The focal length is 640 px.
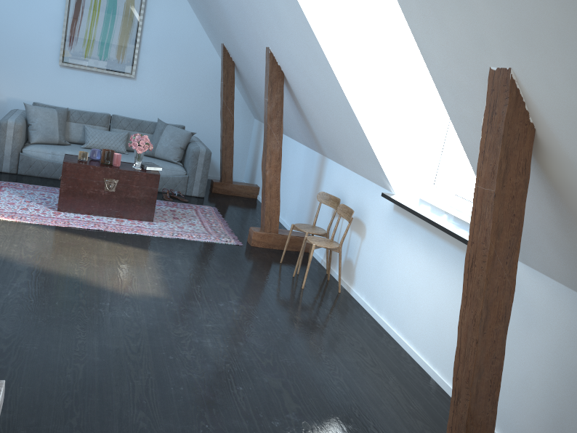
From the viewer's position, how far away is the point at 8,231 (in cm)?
524

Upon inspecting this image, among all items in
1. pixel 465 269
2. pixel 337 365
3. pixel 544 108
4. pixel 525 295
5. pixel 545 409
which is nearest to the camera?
pixel 544 108

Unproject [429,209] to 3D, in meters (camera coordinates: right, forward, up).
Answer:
(0.98, 4.52, 0.05)

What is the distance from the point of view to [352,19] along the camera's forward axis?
4.43 m

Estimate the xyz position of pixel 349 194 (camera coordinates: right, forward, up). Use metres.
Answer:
(0.54, 5.68, 0.19)

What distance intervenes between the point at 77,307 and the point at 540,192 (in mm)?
2816

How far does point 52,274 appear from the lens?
4.52m

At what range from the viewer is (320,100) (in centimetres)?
527

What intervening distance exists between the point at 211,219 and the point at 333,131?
2.02 metres

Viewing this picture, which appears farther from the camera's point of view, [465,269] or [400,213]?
[400,213]

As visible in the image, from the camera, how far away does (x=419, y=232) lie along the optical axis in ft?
14.7

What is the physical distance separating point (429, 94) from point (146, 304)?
2513mm

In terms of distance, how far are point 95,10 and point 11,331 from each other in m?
5.65

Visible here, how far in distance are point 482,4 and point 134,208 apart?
14.9ft

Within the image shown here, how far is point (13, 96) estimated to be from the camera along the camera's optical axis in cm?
812

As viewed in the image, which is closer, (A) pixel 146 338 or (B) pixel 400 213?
(A) pixel 146 338

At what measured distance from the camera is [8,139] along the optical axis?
7.04 m

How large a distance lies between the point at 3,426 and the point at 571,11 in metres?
2.70

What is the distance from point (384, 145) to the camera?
4.74 metres

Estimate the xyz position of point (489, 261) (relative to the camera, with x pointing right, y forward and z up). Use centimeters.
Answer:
(82, 267, -19)

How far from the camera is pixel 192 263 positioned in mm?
5379

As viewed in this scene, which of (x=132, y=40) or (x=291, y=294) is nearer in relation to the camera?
(x=291, y=294)

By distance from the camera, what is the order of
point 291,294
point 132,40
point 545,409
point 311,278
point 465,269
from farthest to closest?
point 132,40, point 311,278, point 291,294, point 545,409, point 465,269
